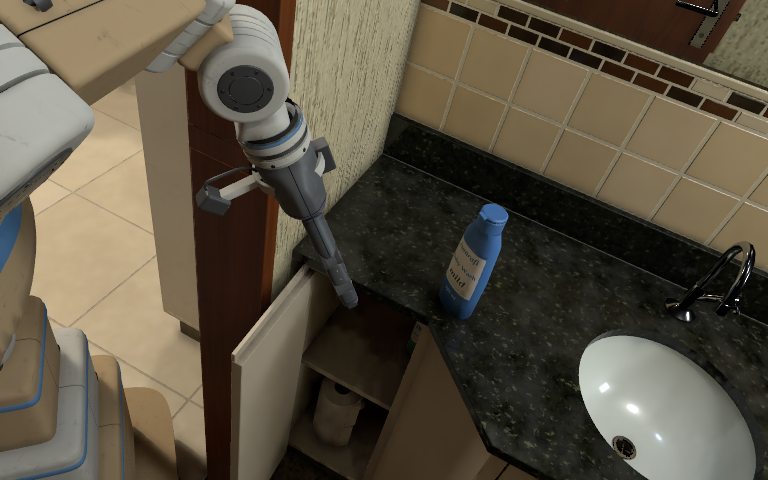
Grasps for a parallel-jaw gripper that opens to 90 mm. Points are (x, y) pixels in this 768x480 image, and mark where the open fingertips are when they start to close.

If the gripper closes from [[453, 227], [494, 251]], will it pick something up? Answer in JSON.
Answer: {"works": false, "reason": "slips"}

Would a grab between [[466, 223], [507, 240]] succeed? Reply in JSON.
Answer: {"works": true}

